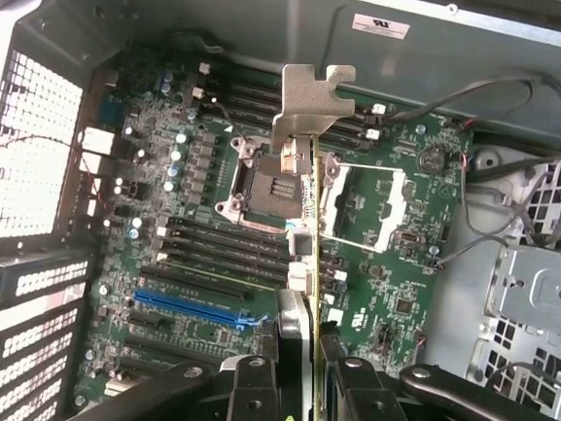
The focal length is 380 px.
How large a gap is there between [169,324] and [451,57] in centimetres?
28.8

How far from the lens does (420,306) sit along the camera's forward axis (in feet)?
1.05

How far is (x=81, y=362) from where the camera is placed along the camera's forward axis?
0.33 m

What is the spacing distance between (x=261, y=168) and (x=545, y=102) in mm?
204

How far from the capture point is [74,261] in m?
0.29

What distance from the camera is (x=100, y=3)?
0.24 meters

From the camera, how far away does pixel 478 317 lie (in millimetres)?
333

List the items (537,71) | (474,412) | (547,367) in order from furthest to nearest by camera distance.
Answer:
(547,367) → (537,71) → (474,412)

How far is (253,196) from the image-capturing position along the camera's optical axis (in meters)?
0.32

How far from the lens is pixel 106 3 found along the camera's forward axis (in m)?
0.24

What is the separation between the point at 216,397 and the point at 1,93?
19.7 centimetres

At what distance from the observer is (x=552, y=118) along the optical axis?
0.898 feet

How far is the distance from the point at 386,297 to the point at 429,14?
219 mm

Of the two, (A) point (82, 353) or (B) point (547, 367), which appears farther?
(A) point (82, 353)

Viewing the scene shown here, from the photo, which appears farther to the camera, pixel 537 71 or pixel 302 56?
pixel 302 56

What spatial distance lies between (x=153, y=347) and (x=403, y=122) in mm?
283

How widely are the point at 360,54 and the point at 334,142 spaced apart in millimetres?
79

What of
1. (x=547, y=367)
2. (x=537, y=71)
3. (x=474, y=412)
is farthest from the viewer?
(x=547, y=367)

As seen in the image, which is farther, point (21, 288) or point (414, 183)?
point (414, 183)

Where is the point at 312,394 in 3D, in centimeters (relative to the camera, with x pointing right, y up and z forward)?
(1.1, -6.2, 12.8)

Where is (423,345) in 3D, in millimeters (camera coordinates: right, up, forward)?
(113, -107, 300)

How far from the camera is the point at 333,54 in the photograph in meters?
0.27

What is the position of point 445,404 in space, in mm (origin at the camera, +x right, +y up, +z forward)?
(40, -47, 90)
